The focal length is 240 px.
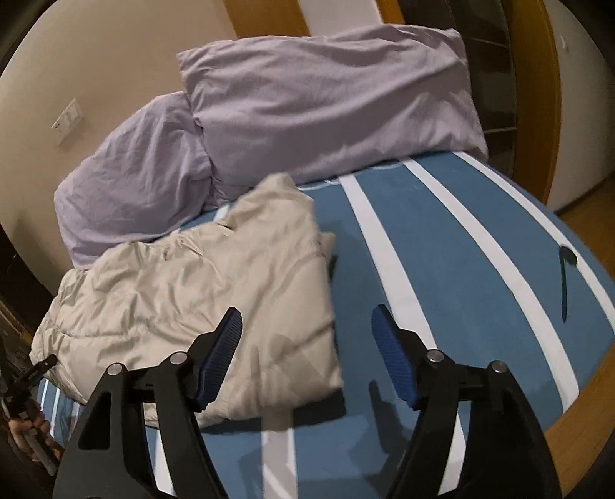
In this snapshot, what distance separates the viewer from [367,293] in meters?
0.231

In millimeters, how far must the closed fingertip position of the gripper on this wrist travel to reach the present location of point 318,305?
17

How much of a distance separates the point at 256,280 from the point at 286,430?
12.7 centimetres

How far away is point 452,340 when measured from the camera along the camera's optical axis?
0.165m

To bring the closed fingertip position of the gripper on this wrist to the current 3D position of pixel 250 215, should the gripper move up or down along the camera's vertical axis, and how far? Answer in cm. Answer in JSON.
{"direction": "up", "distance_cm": 7.3}

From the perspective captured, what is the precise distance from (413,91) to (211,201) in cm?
48.8

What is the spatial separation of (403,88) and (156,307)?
524 mm

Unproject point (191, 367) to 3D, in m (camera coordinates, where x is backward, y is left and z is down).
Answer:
(-0.068, 0.040, 0.042)

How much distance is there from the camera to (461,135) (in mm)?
387

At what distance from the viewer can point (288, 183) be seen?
25.5cm

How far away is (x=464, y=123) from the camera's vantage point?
15.55 inches

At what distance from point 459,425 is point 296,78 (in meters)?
0.508

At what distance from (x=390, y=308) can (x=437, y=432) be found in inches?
6.91

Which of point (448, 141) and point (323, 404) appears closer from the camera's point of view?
point (323, 404)

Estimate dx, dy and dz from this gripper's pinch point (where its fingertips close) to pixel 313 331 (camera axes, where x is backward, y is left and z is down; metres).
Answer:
(-0.007, -0.002, 0.013)

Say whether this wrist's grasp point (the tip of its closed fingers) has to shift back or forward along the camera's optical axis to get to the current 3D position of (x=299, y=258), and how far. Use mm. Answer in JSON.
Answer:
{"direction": "forward", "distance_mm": 43}

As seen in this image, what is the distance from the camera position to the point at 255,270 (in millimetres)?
181

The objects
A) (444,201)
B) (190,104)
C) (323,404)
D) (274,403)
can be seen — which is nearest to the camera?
(274,403)

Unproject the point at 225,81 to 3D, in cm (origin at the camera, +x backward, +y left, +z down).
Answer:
(-35.1, 15.5, -32.0)

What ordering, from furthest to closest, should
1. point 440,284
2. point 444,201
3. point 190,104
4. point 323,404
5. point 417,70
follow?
1. point 190,104
2. point 417,70
3. point 444,201
4. point 440,284
5. point 323,404

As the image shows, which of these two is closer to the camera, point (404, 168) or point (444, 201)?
point (444, 201)

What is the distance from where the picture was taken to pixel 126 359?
186mm

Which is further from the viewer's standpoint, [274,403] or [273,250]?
[273,250]

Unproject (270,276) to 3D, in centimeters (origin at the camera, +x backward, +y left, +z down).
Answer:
(-17.2, 2.7, 2.0)

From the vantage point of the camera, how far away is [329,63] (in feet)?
1.142

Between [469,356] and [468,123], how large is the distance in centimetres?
51.8

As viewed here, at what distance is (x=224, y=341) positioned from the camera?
0.290 feet
